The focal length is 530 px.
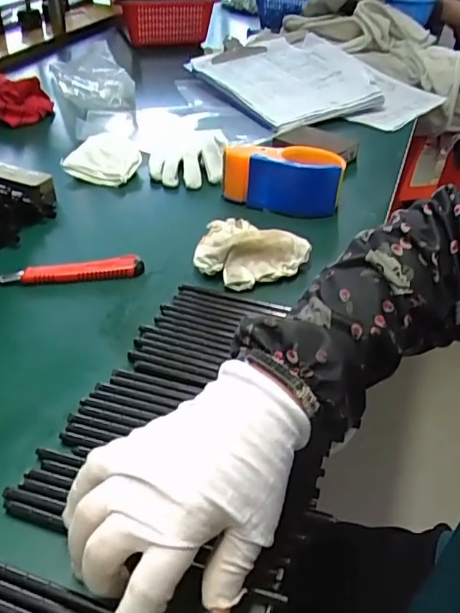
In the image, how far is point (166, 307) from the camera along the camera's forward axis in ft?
1.539

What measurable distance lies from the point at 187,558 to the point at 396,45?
1184mm

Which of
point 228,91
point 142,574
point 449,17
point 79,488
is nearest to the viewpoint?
point 142,574

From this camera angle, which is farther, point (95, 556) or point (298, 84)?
point (298, 84)

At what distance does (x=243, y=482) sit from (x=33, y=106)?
78.8 cm

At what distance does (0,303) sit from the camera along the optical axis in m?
0.479

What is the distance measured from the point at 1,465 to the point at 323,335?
228 mm

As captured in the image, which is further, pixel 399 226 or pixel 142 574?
pixel 399 226

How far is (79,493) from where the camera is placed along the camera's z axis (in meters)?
0.286

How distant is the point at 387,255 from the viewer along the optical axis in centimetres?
31.9

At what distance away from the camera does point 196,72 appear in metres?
1.063

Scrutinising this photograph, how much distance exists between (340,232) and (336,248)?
2.4 cm

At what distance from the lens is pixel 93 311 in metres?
0.471

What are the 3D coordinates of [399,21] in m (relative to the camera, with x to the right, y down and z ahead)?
(0.370, -0.619, 1.154)

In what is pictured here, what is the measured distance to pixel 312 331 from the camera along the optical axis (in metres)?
0.295

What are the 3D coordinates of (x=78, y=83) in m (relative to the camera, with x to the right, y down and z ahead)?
(-0.258, -0.381, 0.907)

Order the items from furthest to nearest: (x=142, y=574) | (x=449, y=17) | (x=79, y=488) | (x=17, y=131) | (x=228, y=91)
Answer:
1. (x=449, y=17)
2. (x=228, y=91)
3. (x=17, y=131)
4. (x=79, y=488)
5. (x=142, y=574)

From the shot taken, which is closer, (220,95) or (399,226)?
(399,226)

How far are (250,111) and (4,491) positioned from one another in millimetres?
746

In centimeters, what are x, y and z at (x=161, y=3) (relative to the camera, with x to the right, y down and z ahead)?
(-15.6, -69.0, 121.1)

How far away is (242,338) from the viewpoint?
1.038 feet

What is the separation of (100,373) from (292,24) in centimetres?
116.7

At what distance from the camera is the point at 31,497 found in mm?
322
